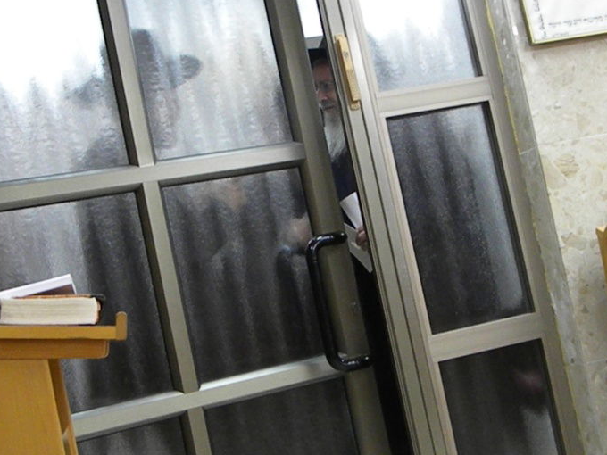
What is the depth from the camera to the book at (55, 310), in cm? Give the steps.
Edges: (0, 310), (101, 310)
Real size parallel to the image plane ≈ 15.1 cm
Size in the image = 101 - 0 = 101 px
Focal length ≈ 1080 px
Depth = focal length · real size / size in the image = 1080 · 15.1 / 101 = 161.5 cm
